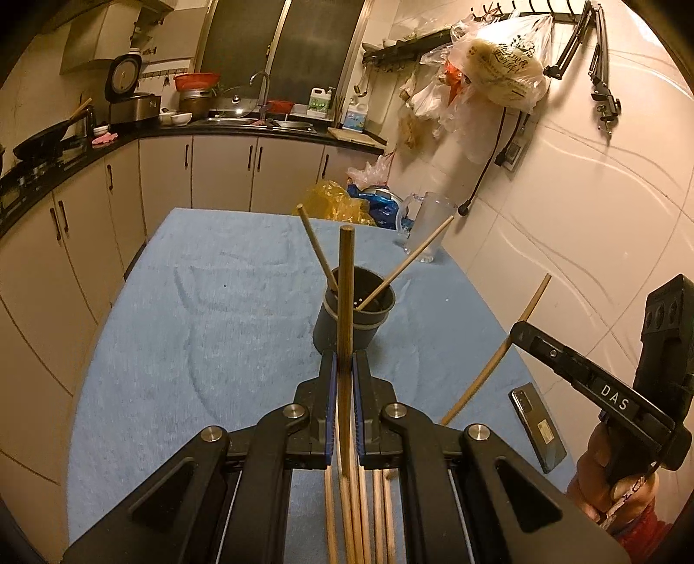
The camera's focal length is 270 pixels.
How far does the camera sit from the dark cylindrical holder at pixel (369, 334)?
30.5 cm
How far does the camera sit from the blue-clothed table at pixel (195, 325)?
31.0 cm
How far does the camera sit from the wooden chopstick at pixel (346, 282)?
10.3 cm
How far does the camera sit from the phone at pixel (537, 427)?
29.5 cm
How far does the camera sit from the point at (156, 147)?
102.0 cm
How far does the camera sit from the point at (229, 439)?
6.8 cm
